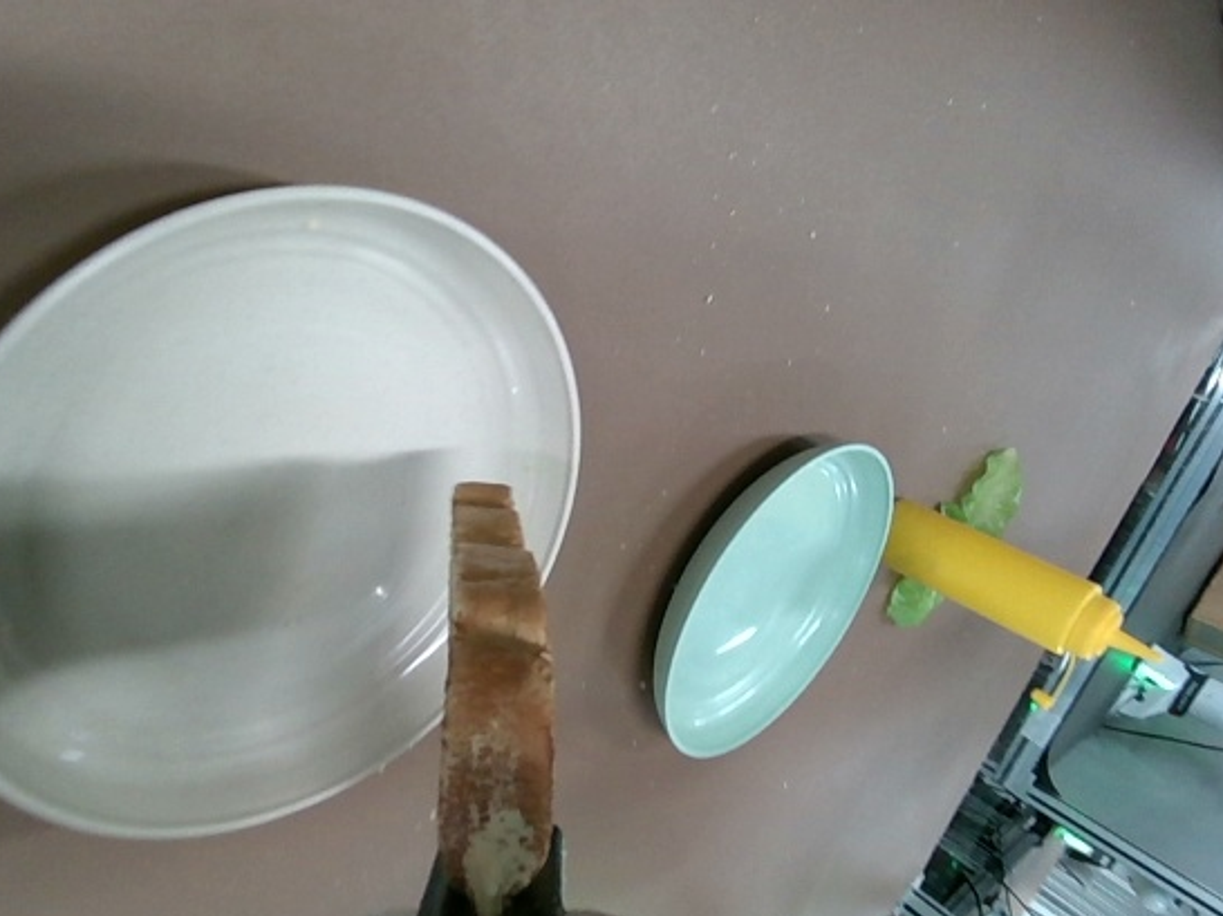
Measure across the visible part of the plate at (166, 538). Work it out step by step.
Real size ≈ 19.4 cm
Edges: (9, 803), (452, 217)
Apparent size = √((452 − 9)² + (803 − 217)²) = 735 px
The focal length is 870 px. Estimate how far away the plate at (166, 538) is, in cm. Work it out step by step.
Distance = focal length × real size ÷ apparent size = 870 × 19.4 ÷ 735 = 23.0 cm
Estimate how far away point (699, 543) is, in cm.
45.4
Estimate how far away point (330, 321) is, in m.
0.24
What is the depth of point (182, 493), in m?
0.24
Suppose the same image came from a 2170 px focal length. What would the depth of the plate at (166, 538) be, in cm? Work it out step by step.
Distance = focal length × real size ÷ apparent size = 2170 × 19.4 ÷ 735 = 57.3 cm
